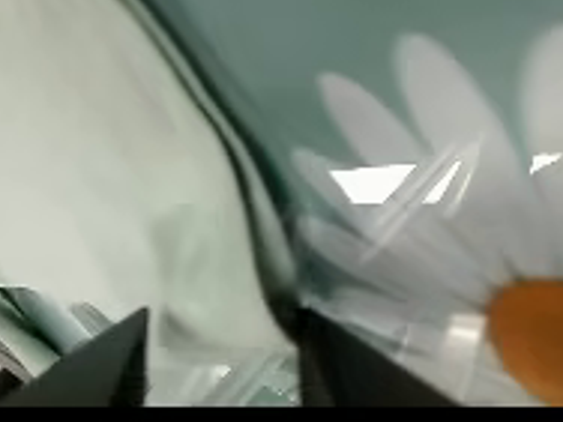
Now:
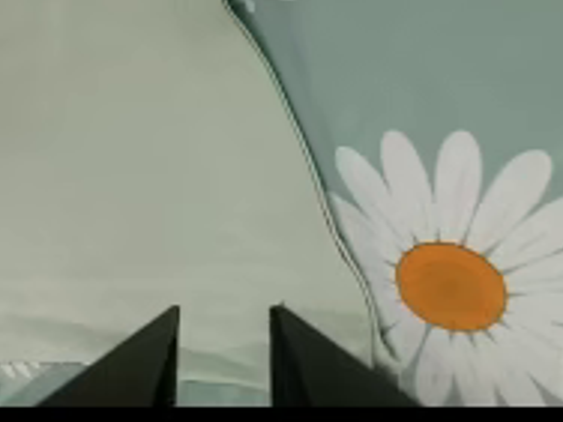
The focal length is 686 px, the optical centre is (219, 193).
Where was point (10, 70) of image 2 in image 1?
out of view
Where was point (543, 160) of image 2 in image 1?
out of view
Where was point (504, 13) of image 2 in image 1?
out of view
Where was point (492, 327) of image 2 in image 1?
out of view
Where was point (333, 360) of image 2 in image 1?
on the gripper
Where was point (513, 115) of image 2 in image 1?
out of view
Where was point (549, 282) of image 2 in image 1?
out of view
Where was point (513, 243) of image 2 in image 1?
out of view
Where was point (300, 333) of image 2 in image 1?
on the gripper
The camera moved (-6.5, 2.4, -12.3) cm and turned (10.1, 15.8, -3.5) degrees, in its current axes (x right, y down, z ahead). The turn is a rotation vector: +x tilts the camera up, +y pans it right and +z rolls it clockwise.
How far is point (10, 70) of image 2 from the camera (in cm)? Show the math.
Match in image 1: out of view, so can't triangulate
Depth ≈ 30.9 cm
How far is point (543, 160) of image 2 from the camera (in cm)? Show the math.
Match in image 1: out of view, so can't triangulate
Depth ≈ 20.2 cm
